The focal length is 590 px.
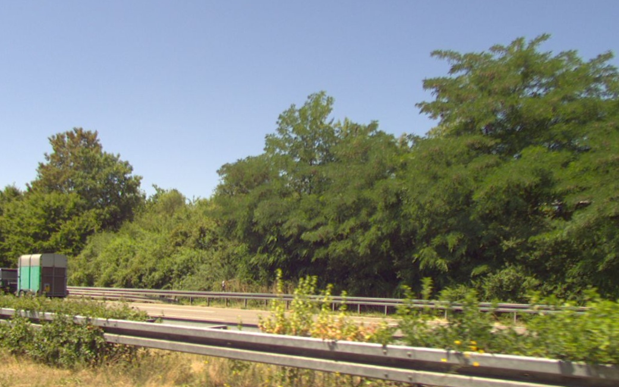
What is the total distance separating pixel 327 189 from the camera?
31.3 m

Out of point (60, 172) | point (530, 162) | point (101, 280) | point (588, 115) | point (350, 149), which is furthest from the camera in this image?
point (60, 172)

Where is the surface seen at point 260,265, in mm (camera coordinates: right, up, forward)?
(-2892, -4051, 34493)

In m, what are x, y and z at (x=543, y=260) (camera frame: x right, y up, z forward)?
(9.07, -2.64, 24.97)

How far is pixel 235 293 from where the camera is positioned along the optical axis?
33990mm

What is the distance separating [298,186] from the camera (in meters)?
32.8

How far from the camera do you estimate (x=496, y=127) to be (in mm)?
28648

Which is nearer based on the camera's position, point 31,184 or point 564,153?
point 564,153

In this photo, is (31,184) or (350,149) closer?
(350,149)

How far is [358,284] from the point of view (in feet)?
95.9

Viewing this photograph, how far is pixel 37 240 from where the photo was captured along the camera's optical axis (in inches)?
1918

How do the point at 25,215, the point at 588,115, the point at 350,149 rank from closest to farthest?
the point at 588,115
the point at 350,149
the point at 25,215

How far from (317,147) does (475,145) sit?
8481 millimetres

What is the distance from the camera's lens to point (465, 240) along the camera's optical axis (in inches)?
1055

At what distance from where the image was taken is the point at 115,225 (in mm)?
53704

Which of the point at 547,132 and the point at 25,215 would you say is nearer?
the point at 547,132

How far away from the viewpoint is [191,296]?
32609 mm

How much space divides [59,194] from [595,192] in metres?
41.7

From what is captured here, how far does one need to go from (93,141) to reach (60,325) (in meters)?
52.5

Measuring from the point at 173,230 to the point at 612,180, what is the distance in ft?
94.0

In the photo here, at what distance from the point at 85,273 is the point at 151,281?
776 centimetres

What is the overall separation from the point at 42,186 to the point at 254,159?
93.5 feet

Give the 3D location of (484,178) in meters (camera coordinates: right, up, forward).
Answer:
(7.08, 0.53, 26.10)
